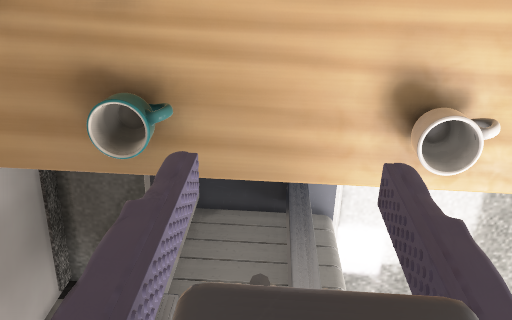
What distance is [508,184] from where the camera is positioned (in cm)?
51.9

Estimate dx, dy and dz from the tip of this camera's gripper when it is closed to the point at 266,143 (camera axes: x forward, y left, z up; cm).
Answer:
(34.4, 0.0, 2.5)

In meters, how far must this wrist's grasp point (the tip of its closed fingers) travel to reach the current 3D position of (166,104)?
0.316

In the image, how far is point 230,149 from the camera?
0.517 metres

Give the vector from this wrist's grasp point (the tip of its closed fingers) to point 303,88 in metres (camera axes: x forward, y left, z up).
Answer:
(0.317, -0.038, 0.081)

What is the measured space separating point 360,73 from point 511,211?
1319mm

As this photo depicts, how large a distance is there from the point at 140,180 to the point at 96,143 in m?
1.121

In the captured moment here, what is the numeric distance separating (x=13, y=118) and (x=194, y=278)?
627 millimetres

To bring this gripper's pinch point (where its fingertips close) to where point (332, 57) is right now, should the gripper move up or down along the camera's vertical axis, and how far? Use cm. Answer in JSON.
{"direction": "up", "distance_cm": 11.0}

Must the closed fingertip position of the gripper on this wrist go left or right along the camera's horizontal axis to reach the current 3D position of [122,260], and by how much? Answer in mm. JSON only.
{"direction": "left", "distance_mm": 42}

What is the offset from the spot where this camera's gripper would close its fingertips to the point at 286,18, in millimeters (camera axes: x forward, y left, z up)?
(290, -18, 146)

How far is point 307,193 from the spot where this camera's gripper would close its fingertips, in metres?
1.039

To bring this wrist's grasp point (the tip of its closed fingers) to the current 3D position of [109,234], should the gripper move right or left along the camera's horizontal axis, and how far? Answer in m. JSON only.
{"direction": "left", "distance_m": 0.048}

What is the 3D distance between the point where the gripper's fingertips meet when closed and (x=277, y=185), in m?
1.126

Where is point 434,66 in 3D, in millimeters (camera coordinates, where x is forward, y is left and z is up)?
(470, -180, 94)

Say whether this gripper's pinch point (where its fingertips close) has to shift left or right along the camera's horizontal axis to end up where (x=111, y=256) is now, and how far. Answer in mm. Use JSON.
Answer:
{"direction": "left", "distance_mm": 45}

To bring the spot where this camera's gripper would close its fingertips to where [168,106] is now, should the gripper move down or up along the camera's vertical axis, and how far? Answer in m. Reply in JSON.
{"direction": "up", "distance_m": 0.059}

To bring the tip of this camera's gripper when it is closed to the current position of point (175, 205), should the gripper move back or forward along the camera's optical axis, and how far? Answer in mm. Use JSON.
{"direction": "back", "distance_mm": 38}

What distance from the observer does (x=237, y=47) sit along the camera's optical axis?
0.471 meters

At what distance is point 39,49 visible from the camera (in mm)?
481
